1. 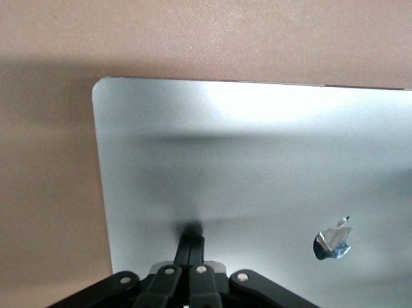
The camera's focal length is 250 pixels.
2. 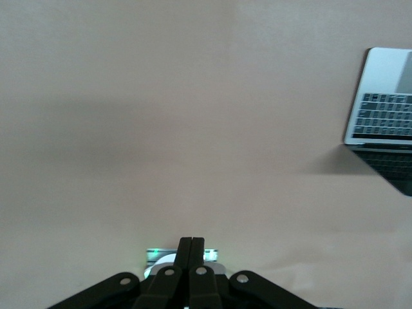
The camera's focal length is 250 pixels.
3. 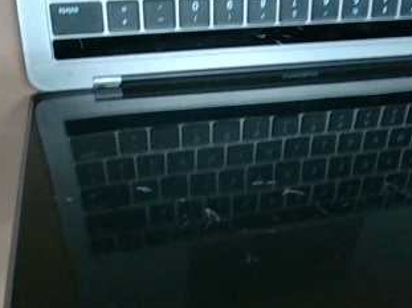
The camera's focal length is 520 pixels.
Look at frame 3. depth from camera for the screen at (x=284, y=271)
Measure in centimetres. About 14.3 cm.
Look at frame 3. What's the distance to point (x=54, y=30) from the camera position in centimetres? About 26.1 cm.
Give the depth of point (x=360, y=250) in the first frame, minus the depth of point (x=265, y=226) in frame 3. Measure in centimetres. 3.9 cm.
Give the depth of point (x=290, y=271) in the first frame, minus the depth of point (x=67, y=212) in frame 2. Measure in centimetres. -43.7 cm.
